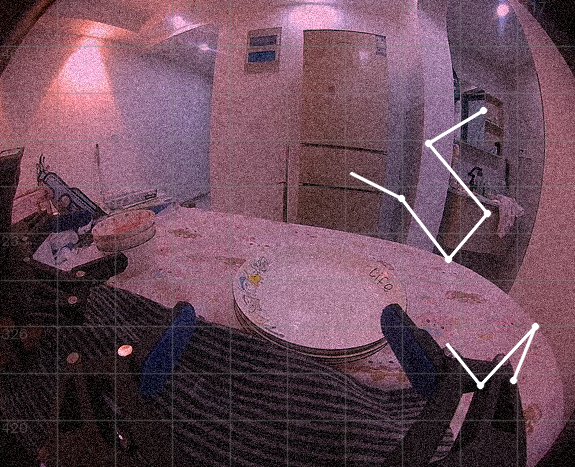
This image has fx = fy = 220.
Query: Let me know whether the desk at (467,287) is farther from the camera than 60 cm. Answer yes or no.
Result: No.
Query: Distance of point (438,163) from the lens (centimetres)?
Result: 108.5 cm.
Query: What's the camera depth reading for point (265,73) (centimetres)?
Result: 144.8 cm.
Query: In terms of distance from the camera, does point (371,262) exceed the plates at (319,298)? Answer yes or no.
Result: Yes.
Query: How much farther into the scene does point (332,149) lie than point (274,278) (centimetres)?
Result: 88.5 cm.
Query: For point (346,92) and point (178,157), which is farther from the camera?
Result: Point (178,157).
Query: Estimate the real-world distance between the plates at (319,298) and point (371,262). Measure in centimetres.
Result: 9.4 cm.
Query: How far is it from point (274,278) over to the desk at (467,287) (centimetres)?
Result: 35.7 cm.
